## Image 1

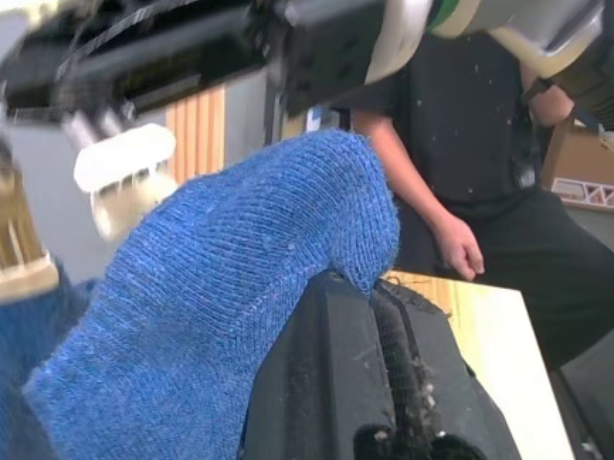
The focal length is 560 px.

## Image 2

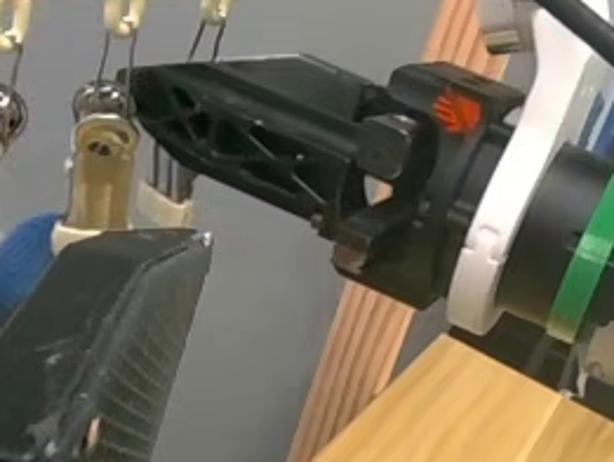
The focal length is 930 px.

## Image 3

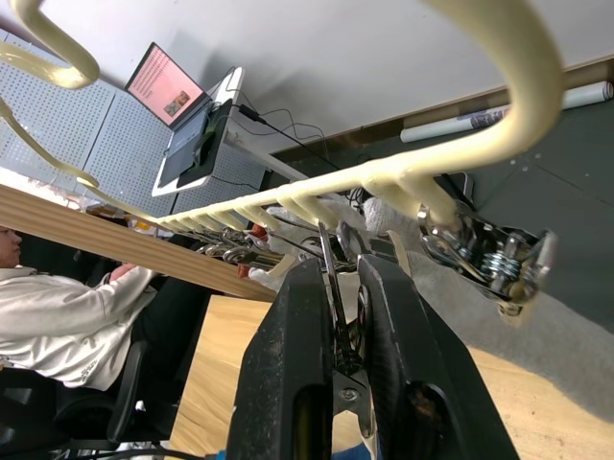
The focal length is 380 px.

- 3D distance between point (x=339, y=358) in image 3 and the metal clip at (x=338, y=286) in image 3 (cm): 2
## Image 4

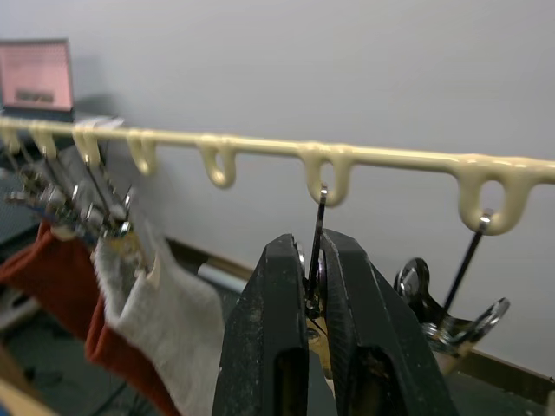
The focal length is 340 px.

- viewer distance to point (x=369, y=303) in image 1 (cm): 10
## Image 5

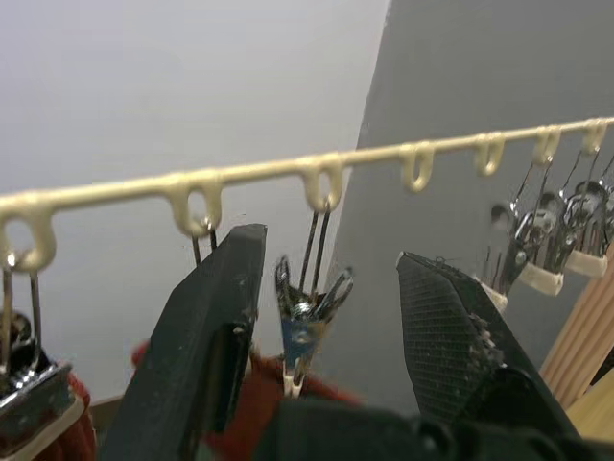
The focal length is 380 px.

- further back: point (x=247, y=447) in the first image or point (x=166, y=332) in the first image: point (x=166, y=332) in the first image
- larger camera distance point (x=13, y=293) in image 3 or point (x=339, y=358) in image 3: point (x=13, y=293) in image 3
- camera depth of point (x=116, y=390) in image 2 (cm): 7
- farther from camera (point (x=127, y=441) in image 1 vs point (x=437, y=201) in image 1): point (x=437, y=201) in image 1
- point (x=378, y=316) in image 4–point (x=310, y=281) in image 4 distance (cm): 3
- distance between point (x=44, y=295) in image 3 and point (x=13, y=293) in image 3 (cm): 8
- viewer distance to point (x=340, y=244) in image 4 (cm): 9
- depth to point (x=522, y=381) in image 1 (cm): 47
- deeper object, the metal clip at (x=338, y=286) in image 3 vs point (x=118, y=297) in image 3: point (x=118, y=297) in image 3
